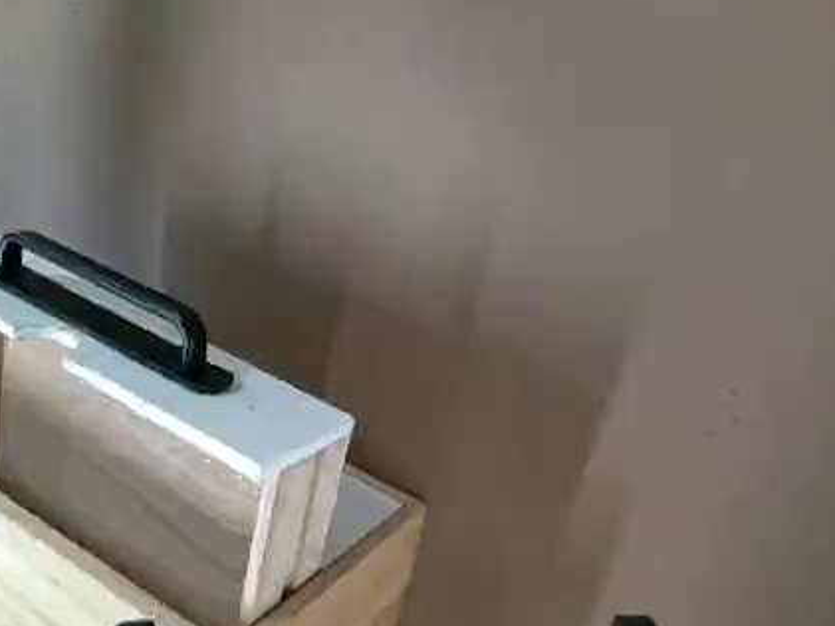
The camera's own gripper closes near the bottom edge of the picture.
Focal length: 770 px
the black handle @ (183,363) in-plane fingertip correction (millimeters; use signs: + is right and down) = -129, -18
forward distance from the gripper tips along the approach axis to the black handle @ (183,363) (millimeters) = 265
